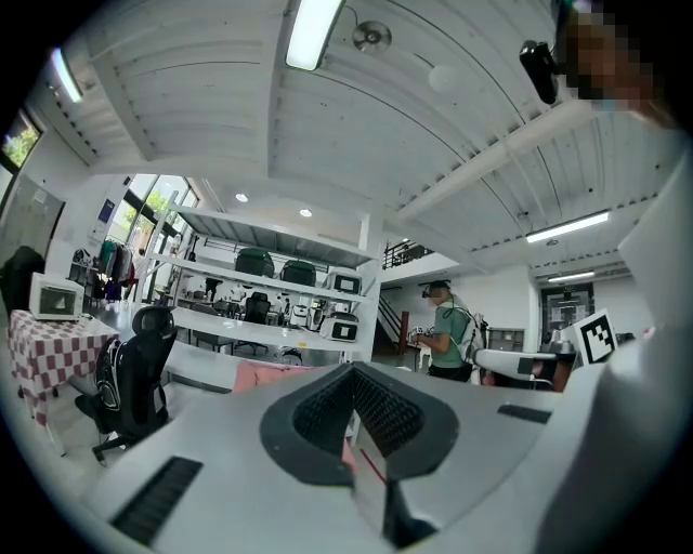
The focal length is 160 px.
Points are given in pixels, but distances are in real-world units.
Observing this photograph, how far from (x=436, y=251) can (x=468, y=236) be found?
634 mm

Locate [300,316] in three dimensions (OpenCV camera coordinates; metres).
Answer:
(-1.703, 1.373, 5.555)

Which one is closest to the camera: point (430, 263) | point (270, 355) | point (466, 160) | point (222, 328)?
point (222, 328)

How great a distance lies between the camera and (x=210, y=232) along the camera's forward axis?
53.81 inches

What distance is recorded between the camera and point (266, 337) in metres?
1.065

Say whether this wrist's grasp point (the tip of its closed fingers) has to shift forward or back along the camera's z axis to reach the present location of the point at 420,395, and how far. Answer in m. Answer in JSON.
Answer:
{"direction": "back", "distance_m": 0.048}

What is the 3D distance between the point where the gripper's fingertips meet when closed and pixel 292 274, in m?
1.346

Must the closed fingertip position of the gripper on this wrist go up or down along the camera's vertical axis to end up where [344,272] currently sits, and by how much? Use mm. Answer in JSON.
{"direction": "up", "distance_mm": 104}

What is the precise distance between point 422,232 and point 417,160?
4.175 ft

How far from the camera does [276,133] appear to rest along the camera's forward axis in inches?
49.04

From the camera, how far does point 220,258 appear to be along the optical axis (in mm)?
5344

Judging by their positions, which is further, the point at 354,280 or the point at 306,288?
the point at 354,280

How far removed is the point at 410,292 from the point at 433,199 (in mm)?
4012

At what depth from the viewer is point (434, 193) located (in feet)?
5.326

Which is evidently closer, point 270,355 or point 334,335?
point 334,335

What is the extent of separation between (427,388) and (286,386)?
0.073 m

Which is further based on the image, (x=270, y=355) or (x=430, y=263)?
(x=430, y=263)

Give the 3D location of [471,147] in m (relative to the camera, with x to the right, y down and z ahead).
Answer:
(1.162, -1.235, 1.069)

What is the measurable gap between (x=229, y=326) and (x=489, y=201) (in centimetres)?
313.7

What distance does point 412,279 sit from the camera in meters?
4.738

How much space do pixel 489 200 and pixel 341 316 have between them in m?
2.304

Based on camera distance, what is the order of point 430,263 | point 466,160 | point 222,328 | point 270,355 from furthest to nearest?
1. point 430,263
2. point 270,355
3. point 466,160
4. point 222,328

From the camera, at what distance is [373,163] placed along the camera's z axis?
1.561 meters

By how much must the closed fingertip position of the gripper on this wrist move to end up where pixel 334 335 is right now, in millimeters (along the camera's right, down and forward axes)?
(-135, 456, 1264)

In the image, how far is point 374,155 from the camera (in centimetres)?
144.9

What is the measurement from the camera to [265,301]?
3064mm

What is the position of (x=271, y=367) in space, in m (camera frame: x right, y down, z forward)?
(-0.524, 0.609, 0.963)
